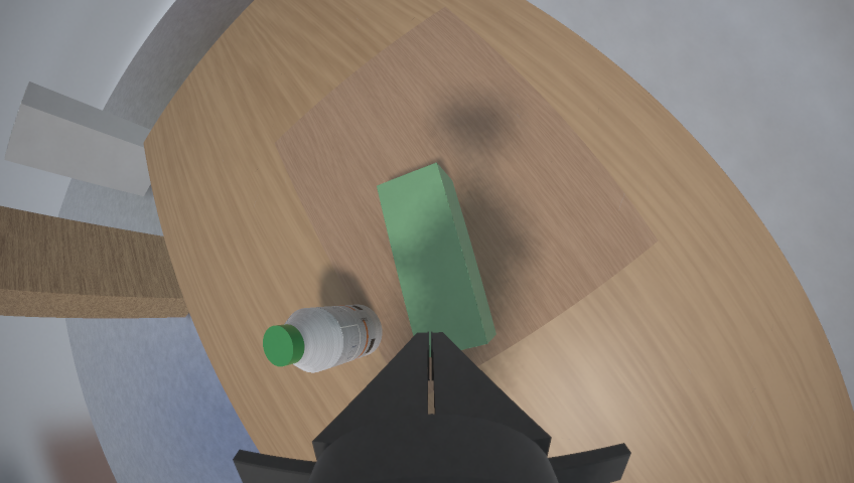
> How far are the tips of the gripper jaws from the bottle at (323,337)? (Unit: millimeters) Return JSON.
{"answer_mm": 111}
> Compute the distance from the fingertips to the block at (435,258). (Unit: millimeters) Return JSON.
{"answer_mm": 105}
> Teleop question: on the wrist feed, do I drive up or down to aim at point (301,197)? Return JSON.
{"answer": "up"}
> Say whether the arm needs to shift left or right to align with point (491,145). Return JSON.
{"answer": "right"}
> Based on this wrist cam shot, is point (631,129) left of where the TCP is now? Return JSON.
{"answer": false}
